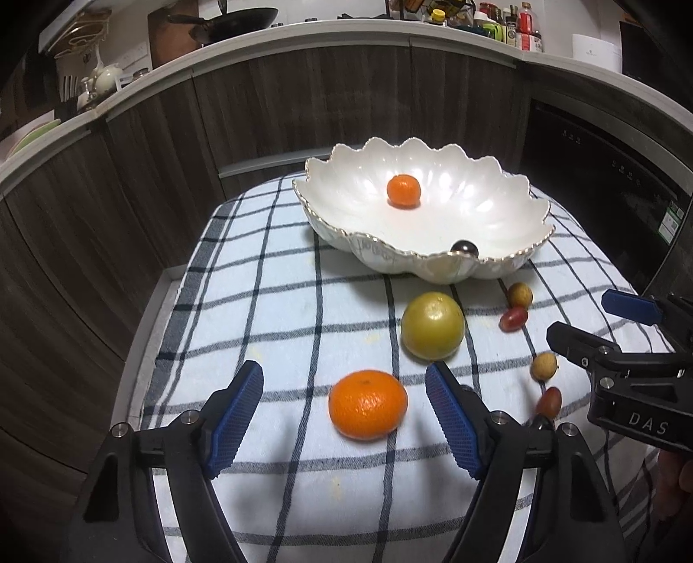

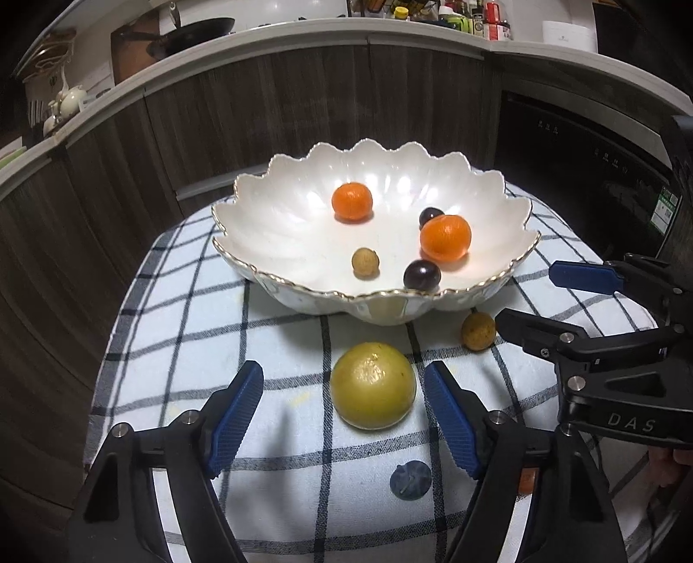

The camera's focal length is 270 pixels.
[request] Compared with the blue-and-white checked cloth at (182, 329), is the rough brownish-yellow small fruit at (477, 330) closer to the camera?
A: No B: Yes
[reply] B
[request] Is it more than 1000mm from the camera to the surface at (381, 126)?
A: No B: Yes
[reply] A
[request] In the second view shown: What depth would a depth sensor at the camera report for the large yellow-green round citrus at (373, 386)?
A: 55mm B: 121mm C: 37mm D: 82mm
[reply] B
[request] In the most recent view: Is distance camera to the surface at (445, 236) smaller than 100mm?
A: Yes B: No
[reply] B
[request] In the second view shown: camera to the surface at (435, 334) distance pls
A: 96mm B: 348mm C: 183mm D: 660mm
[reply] C
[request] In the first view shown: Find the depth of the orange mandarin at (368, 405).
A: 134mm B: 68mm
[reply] A
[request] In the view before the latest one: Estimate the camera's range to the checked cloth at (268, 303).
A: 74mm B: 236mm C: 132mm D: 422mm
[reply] B
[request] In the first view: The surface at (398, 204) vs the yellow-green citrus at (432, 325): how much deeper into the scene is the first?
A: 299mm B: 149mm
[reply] B
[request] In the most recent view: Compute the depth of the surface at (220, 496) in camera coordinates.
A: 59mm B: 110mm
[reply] B
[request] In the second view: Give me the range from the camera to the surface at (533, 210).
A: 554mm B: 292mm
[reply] B
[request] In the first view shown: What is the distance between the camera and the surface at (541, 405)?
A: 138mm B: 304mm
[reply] A
